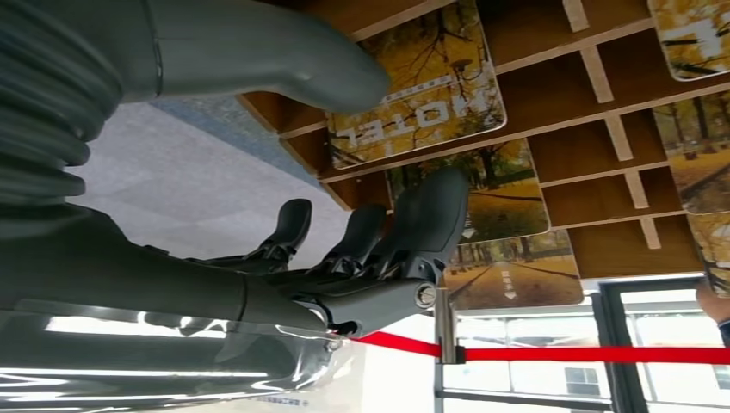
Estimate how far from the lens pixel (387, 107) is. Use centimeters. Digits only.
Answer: 14.4
